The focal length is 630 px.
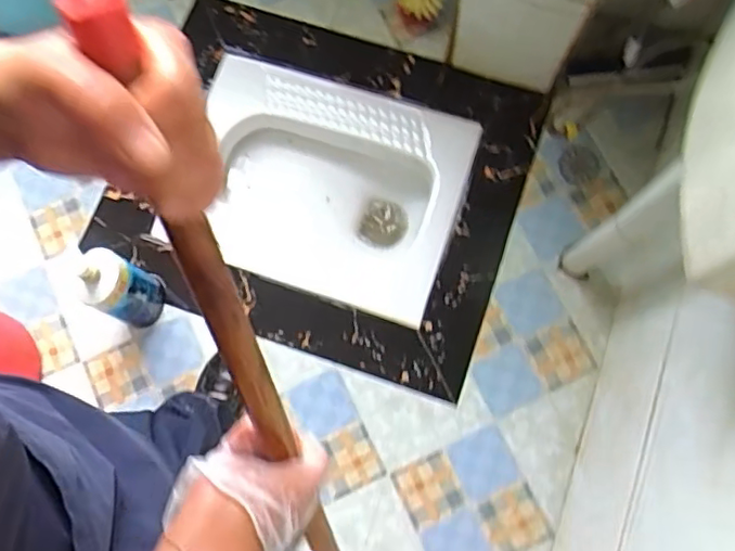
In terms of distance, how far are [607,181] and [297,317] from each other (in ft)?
2.09

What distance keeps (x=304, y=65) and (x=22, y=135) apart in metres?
1.10

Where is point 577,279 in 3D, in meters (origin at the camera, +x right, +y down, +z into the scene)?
(0.382, 0.007, 1.148)

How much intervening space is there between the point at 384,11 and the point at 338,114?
0.727ft

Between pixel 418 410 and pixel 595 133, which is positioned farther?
pixel 595 133

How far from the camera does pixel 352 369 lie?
1137 millimetres

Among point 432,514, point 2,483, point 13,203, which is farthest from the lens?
point 13,203

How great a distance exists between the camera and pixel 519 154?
3.981 ft

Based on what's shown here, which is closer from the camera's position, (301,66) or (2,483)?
(2,483)

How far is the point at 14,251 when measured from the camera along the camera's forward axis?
1.21 meters

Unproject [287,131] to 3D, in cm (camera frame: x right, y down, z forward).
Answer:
(-16.6, -29.9, 131.3)

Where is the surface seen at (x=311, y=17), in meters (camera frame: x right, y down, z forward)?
(-0.117, -0.538, 1.315)

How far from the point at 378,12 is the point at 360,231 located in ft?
1.47

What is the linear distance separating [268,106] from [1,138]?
107.4cm

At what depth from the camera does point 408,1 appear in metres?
1.24

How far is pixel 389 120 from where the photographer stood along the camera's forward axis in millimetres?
1266

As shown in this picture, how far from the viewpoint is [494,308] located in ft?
3.75

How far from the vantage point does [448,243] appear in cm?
120.9

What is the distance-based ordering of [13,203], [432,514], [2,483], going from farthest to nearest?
[13,203] → [432,514] → [2,483]

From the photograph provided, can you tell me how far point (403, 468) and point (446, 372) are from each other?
0.18 meters

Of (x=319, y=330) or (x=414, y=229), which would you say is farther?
(x=414, y=229)

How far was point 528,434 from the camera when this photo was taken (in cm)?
108.9

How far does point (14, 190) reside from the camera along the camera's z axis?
1.22 metres
